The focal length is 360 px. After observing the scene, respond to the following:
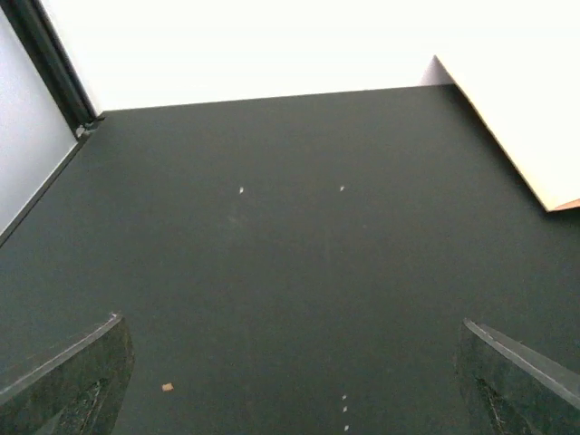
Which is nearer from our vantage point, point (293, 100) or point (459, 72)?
point (459, 72)

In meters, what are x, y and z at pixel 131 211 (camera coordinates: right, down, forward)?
(-0.134, -0.007, 0.299)

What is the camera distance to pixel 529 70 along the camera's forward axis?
0.34m

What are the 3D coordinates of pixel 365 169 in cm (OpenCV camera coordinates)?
(6.6, -4.6, 31.6)

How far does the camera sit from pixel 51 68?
0.43 m

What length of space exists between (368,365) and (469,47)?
15.34 inches

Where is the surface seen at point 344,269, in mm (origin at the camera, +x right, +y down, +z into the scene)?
(36, 33, 235)

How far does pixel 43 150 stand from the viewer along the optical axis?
0.42 meters

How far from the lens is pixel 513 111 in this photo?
315mm

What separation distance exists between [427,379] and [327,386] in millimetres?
51

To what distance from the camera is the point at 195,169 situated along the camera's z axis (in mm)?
339

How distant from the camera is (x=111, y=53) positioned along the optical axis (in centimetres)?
43.5

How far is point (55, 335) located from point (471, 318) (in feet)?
0.81

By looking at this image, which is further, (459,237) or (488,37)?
(488,37)

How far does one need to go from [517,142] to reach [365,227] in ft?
0.51

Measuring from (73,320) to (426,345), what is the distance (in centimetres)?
21.3

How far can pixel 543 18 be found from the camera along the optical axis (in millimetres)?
373

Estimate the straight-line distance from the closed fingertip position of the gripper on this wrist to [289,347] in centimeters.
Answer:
10.8

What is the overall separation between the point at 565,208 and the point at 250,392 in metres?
0.24

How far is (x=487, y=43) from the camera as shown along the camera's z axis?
39.5cm

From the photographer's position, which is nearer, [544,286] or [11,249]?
[544,286]

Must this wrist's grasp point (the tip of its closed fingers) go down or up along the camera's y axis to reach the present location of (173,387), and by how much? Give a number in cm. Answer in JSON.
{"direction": "down", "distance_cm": 5.5}

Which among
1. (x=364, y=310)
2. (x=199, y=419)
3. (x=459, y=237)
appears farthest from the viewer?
(x=459, y=237)

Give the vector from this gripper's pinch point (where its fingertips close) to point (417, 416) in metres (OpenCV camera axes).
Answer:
(0.059, 0.060, 0.071)

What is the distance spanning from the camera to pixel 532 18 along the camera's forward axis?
0.38 meters

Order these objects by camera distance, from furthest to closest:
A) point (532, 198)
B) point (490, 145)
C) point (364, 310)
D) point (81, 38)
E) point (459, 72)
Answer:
point (81, 38) → point (459, 72) → point (490, 145) → point (532, 198) → point (364, 310)

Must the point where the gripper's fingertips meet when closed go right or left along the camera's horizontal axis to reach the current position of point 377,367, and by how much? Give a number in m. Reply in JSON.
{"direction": "right", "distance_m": 0.045}
